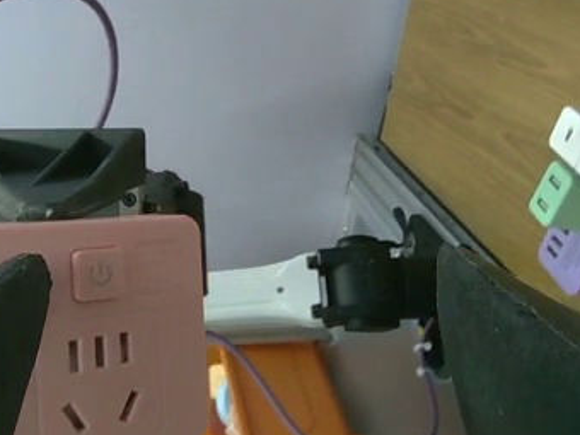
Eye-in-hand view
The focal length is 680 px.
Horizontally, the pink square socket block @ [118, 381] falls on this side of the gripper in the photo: left
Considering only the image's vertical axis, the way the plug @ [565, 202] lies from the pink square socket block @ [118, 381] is up.
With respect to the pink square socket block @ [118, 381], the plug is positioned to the right in the frame.
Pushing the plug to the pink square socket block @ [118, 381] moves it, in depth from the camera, closer
